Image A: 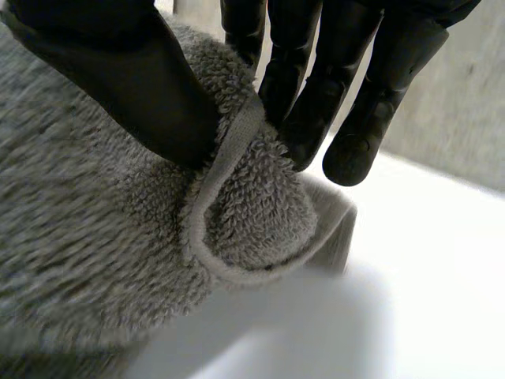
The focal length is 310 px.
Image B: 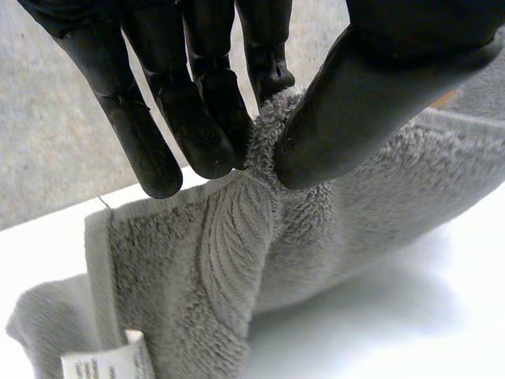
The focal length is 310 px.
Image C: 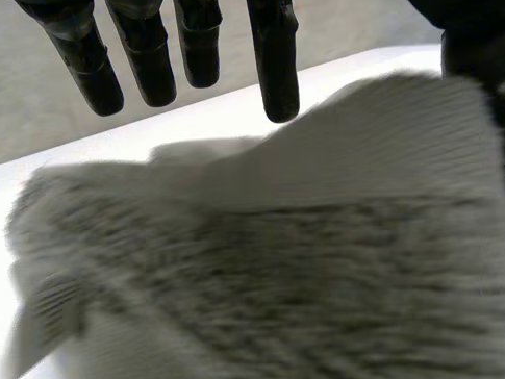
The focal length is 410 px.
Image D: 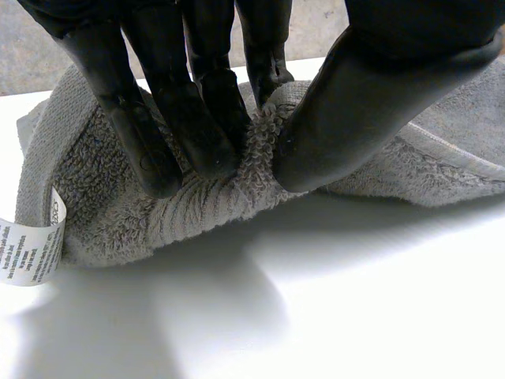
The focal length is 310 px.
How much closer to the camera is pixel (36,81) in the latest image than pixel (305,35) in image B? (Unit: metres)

0.403 m

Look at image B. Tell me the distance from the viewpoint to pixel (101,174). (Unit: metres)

0.664 m

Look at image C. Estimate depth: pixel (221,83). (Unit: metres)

0.718 m

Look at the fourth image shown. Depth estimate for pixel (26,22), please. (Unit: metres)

0.526 m

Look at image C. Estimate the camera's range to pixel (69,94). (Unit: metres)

0.591 m

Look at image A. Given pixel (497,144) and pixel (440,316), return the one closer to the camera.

pixel (440,316)

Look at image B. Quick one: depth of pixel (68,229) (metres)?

0.541 m

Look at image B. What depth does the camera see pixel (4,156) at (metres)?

0.550 m

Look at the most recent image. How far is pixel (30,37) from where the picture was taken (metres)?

0.536 m

